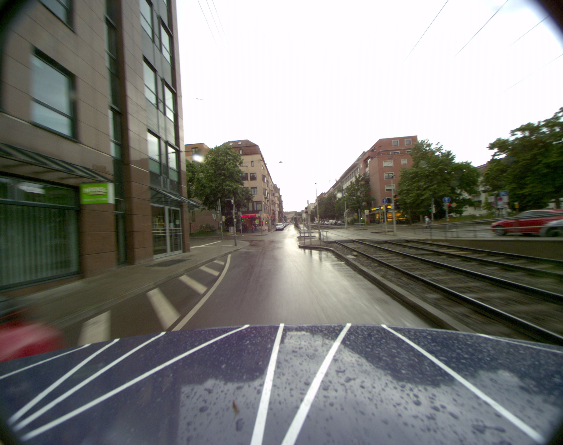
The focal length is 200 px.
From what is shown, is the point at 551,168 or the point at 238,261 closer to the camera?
the point at 238,261

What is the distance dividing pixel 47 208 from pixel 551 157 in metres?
33.1

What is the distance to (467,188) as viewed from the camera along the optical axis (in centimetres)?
3911

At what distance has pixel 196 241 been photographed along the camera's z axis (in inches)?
892

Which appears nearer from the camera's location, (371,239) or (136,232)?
(136,232)

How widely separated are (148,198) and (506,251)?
49.4 ft

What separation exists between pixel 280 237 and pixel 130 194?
18401 mm

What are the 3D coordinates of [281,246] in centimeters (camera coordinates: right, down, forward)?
(-8, 168, 1492)

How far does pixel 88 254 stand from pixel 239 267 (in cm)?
467

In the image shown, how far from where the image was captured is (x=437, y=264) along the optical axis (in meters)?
7.85

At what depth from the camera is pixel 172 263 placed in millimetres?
8545

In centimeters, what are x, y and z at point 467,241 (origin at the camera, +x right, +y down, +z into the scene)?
(1108, 100, 1188)

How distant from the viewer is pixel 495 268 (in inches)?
275

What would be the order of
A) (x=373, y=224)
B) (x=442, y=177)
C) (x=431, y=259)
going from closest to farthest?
1. (x=431, y=259)
2. (x=442, y=177)
3. (x=373, y=224)

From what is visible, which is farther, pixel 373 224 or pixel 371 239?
pixel 373 224

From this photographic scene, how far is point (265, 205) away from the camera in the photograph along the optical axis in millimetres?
47018

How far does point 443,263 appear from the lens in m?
7.96

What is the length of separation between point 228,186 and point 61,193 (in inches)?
981

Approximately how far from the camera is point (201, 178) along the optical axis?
96.2 feet

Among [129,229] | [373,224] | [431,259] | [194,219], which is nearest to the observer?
[129,229]

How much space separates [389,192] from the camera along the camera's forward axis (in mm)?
44297

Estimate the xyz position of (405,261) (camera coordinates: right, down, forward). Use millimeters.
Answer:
(5215, 1564, 8386)

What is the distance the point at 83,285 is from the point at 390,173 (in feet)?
166
